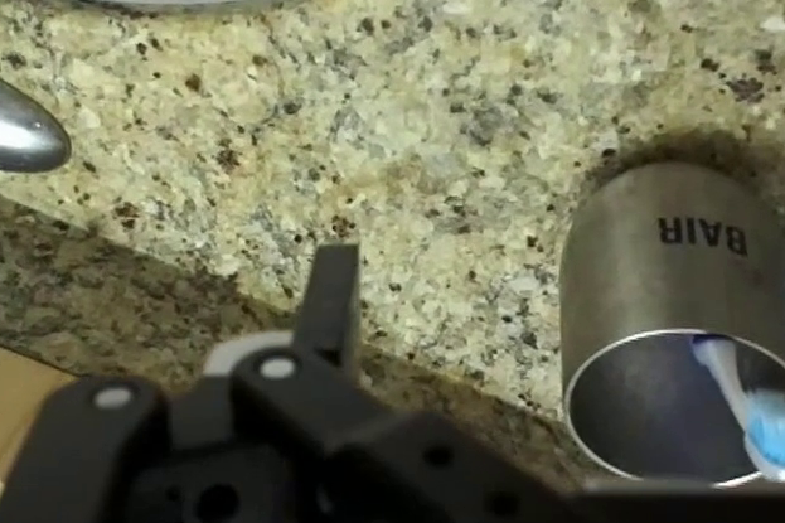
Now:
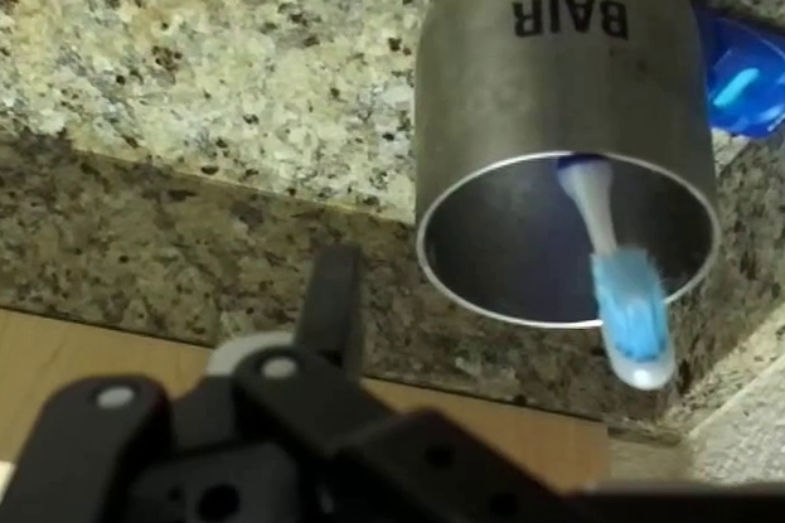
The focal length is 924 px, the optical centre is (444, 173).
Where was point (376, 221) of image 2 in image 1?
[477, 393]
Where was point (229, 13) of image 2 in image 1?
[405, 197]
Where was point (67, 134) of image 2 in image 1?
[236, 277]
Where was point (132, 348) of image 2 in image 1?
hidden
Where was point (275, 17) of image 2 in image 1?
[440, 205]
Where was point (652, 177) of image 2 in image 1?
[766, 361]
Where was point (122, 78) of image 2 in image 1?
[300, 238]
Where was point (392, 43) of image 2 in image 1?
[530, 240]
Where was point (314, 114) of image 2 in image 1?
[449, 290]
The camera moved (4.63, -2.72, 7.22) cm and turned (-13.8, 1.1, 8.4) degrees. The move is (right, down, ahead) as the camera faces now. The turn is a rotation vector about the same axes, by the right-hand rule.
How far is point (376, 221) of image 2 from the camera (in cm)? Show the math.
In image 1: (477, 393)
Lens distortion: small
With the camera's turn undone = (477, 393) rotated by (13.8, -1.1, -8.4) degrees = (473, 161)
Shift in x = 473 − 376 = 97 px
Pixels from centre = 473 − 444 = 29 px
Depth = (focal length × move right − pixels from centre × move ahead) / shift = (924 × 4.63 − 29 × 7.22) / 97 = (4278.12 − 209.38) / 97 = 4068.74 / 97 = 41.9 cm
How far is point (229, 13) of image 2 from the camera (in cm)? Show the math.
In image 1: (405, 197)
Lens distortion: small
With the camera's turn undone = (405, 197) rotated by (13.8, -1.1, -8.4) degrees = (374, -21)
Shift in x = 374 − 229 = 145 px
Pixels from centre = 374 − 444 = -70 px
Depth = (focal length × move right − pixels from centre × move ahead) / shift = (924 × 4.63 − (-70) × 7.22) / 145 = (4278.12 − (-505.4)) / 145 = 4783.52 / 145 = 33.0 cm
